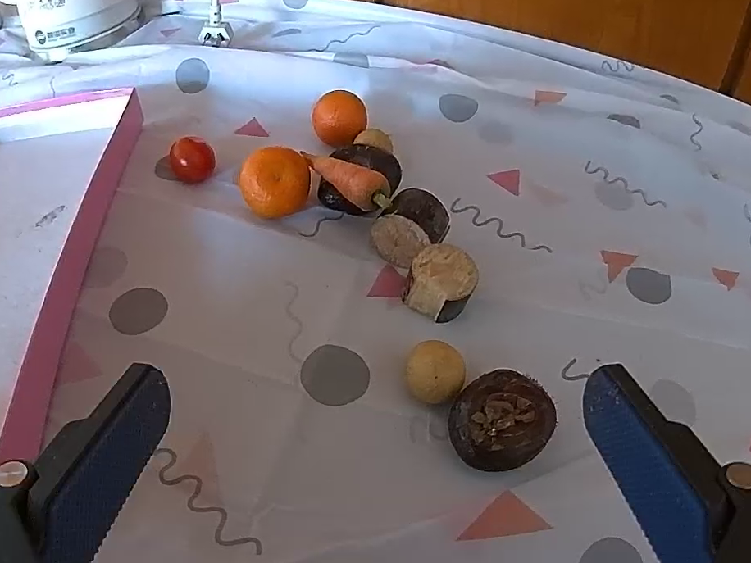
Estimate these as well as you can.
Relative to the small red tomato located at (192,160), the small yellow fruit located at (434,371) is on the right in the image.
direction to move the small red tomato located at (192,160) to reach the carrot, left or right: right
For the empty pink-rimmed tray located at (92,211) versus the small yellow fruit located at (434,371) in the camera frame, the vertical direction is up.
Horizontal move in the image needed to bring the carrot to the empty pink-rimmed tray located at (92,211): left.
